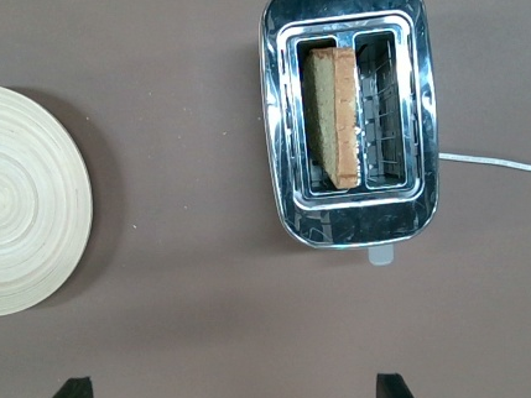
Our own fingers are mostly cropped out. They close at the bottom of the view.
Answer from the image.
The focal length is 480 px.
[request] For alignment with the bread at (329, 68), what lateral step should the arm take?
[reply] Right: 6.4 cm
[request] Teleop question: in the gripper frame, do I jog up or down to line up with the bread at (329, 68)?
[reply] Up
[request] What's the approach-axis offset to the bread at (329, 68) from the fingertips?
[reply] 24.4 cm
